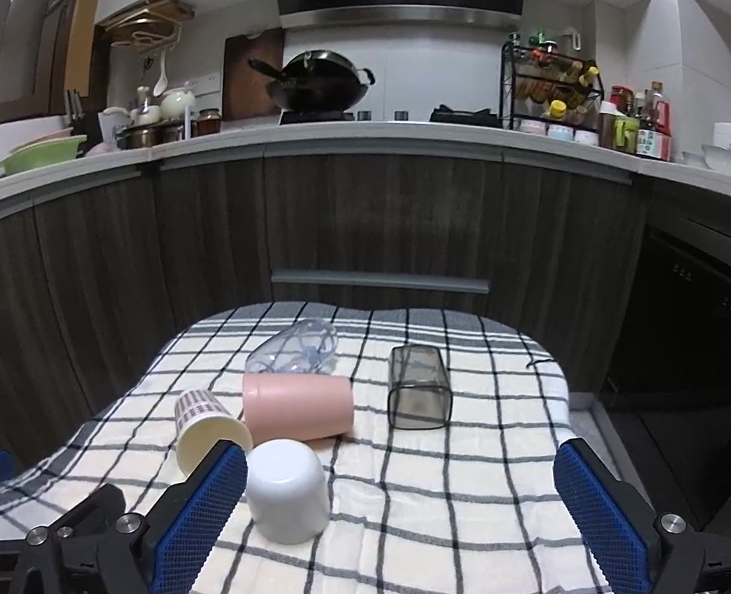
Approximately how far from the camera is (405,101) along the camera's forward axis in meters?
1.293

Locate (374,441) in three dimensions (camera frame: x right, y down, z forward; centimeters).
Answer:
(0.7, 14.5, 36.0)

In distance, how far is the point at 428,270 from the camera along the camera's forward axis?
951 mm

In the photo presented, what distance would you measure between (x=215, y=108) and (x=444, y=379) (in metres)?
1.440

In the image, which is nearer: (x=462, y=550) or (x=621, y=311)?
(x=462, y=550)

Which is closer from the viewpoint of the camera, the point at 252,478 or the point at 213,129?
the point at 252,478

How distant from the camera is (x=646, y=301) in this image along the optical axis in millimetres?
752

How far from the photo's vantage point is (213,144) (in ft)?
2.879

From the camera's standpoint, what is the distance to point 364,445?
0.353 meters

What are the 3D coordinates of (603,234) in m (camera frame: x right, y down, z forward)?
(0.604, -0.177, 0.828)

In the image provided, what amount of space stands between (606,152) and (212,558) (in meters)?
1.030

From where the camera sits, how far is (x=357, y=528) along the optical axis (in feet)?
0.849

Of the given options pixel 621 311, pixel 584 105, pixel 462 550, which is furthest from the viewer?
pixel 584 105

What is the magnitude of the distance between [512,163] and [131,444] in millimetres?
904

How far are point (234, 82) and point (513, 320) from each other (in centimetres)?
139.5

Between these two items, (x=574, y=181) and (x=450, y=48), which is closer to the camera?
(x=574, y=181)

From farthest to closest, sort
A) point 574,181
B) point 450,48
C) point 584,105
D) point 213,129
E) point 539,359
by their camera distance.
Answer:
point 213,129
point 450,48
point 584,105
point 574,181
point 539,359

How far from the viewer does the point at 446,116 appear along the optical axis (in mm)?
966

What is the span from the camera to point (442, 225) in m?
0.900

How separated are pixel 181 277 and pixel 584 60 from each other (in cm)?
149.0

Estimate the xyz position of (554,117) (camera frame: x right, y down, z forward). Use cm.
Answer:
(59.7, -60.8, 102.7)

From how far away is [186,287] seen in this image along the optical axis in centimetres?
108.4

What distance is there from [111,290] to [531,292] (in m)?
1.113
